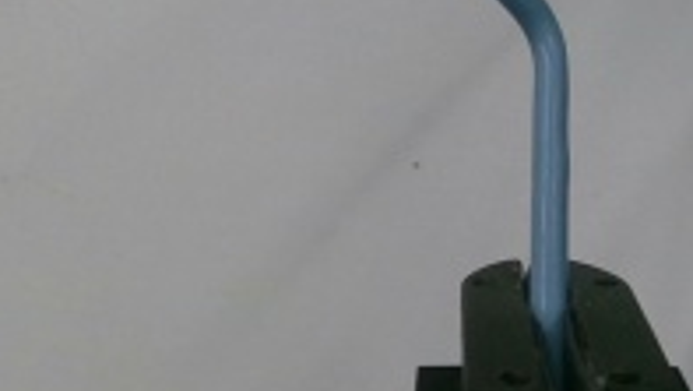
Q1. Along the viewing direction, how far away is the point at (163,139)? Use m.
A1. roughly 0.306 m

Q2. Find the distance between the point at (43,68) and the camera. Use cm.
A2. roughly 34.7 cm

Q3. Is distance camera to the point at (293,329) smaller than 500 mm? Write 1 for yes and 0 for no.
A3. 1

